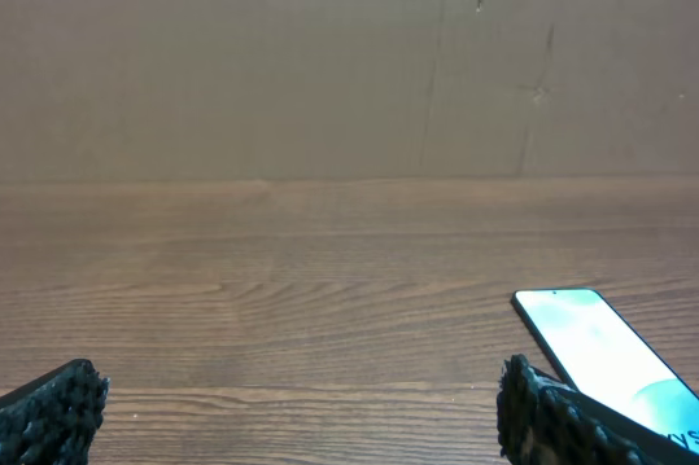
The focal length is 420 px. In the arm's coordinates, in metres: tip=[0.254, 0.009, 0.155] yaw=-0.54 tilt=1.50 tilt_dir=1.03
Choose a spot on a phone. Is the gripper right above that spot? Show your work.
Phone: at (606, 362)
Going straight down, the gripper lands: below the image
Gap right in the image ≈ 0.219 m
Gap up in the image ≈ 0.151 m
Image right, in the arm's axes = (cos(yaw), sin(yaw)) = (cos(-0.54), sin(-0.54)) = (0.858, -0.514)
Image up, in the arm's axes = (-sin(yaw), cos(yaw)) = (0.514, 0.858)
Move = gap right · image right + gap up · image up = 0.219 · (0.858, -0.514) + 0.151 · (0.514, 0.858) = (0.266, 0.017) m
New position = tip + move = (0.254, 0.009) + (0.266, 0.017) = (0.520, 0.026) m
Length of the move = √(0.266² + 0.017²) = 0.267 m
Lined up (within 0.02 m)? 0.267 ≥ 0.02, so no
